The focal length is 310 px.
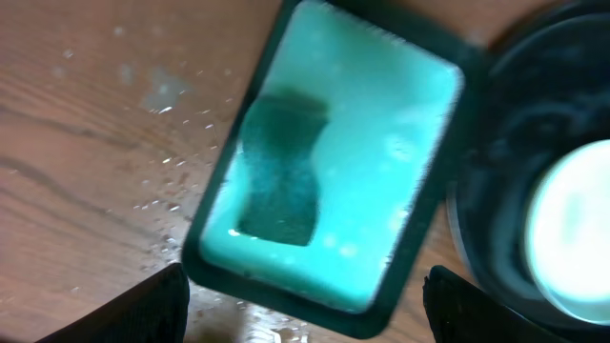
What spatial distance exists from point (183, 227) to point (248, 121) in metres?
0.113

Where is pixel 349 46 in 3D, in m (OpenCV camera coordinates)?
(0.038, -0.113, 0.279)

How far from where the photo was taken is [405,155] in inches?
11.51

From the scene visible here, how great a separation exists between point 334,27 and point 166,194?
21.2 centimetres

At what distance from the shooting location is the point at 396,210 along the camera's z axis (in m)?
0.295

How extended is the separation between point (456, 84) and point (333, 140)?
130 millimetres

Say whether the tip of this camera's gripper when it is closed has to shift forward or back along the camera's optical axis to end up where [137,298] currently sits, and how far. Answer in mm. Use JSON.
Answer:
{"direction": "back", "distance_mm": 26}

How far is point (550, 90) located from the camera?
1.006ft

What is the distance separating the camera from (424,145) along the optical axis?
0.964 ft

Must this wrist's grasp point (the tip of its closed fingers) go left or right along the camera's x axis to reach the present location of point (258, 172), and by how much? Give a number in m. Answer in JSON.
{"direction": "left", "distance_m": 0.039}

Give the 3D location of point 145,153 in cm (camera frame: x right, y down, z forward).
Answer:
(-14.2, -1.6, 27.1)

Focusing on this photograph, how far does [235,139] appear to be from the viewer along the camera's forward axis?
27.7 cm

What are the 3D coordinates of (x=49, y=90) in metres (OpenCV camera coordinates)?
(-0.217, -0.068, 0.258)

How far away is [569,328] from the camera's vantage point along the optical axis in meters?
0.326

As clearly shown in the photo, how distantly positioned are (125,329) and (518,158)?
13.89 inches

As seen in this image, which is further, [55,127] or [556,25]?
[556,25]

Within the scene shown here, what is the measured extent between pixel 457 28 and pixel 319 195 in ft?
0.686

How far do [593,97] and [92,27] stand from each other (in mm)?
478

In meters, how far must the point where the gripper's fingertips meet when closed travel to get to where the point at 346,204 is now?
0.198

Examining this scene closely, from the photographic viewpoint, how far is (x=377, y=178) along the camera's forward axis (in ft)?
0.954

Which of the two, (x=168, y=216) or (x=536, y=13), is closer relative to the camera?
(x=168, y=216)

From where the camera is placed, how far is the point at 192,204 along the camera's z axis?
0.279 meters

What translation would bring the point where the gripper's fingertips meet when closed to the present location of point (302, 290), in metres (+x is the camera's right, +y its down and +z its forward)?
(-0.003, 0.077, 0.195)

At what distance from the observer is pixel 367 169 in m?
0.289

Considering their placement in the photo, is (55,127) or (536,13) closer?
(55,127)
